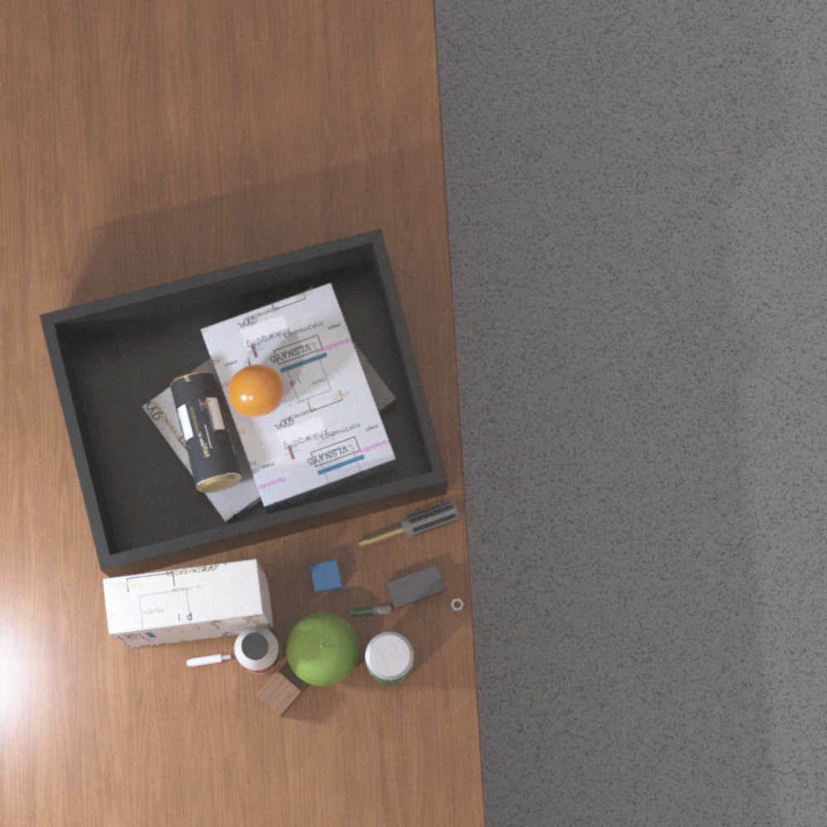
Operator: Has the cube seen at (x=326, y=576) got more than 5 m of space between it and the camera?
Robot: no
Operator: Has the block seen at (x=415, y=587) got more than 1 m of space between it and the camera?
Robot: yes
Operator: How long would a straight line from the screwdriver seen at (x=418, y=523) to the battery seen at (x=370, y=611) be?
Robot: Approximately 0.11 m.
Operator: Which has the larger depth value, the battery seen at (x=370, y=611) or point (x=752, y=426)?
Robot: That would be point (x=752, y=426).
